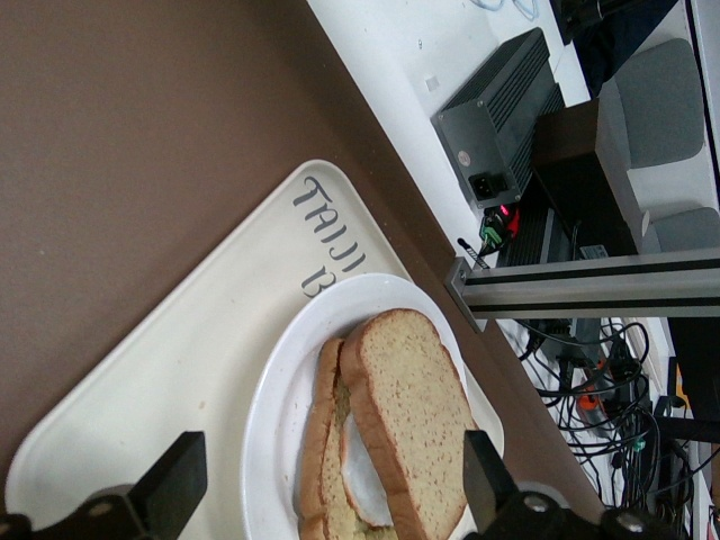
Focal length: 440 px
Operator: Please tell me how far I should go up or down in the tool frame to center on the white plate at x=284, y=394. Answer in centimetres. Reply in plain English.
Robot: Shift 2.3 cm down.
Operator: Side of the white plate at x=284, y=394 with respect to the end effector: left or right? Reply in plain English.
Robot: It's left for the white plate.
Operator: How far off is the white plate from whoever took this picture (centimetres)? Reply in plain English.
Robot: It's about 27.5 cm away.
